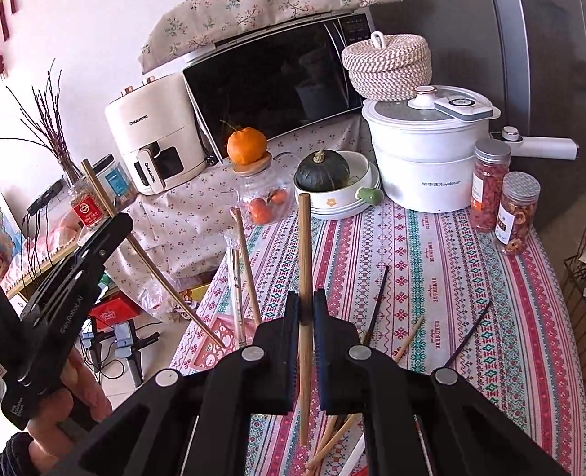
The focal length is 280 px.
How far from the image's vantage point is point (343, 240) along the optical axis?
482 mm

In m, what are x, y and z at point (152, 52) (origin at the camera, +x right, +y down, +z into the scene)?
(-0.283, -0.360, 0.401)

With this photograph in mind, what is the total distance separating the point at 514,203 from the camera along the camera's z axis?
0.277 meters

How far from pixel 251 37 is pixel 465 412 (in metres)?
0.654

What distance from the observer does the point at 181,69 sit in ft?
2.012

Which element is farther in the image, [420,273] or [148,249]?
[148,249]

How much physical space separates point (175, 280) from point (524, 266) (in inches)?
32.07

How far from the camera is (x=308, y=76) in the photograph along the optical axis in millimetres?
565

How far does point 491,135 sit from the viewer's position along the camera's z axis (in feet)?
1.285

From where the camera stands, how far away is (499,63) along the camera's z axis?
0.371 meters

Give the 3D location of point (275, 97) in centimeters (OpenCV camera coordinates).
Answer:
(-4.3, -32.2, 57.8)

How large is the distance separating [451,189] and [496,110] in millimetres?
158

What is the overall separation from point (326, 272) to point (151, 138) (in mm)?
535

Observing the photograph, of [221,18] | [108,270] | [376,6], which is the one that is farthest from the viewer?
[108,270]

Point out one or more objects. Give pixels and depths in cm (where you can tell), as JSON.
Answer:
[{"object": "single wooden chopstick", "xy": [304, 259], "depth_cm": 13.2}, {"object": "white pot", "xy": [423, 156], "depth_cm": 37.1}, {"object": "pink basket", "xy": [217, 331]}, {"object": "squash", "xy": [334, 187], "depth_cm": 49.1}, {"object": "striped tablecloth", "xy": [446, 277], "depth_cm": 35.6}, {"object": "white spoon", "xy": [347, 470]}]

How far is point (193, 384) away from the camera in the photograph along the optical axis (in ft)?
0.229

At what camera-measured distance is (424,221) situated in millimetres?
448

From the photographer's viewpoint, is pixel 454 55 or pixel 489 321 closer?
pixel 489 321
